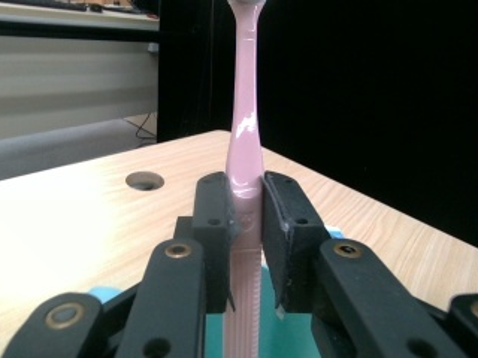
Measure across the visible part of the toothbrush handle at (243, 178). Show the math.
Real size ≈ 1.0 cm
Edges: (227, 178), (260, 179)
Size in pixels = √((260 − 227)² + (179 − 178)²) = 33 px
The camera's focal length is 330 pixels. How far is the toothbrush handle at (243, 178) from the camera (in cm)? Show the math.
Distance = focal length × real size / size in pixels = 330 × 1.0 / 33 = 10.0 cm
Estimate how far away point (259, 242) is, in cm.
9.8
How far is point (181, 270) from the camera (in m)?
0.065
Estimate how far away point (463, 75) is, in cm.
87.4
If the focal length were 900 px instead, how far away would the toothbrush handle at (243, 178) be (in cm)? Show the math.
Distance = focal length × real size / size in pixels = 900 × 1.0 / 33 = 27.3 cm
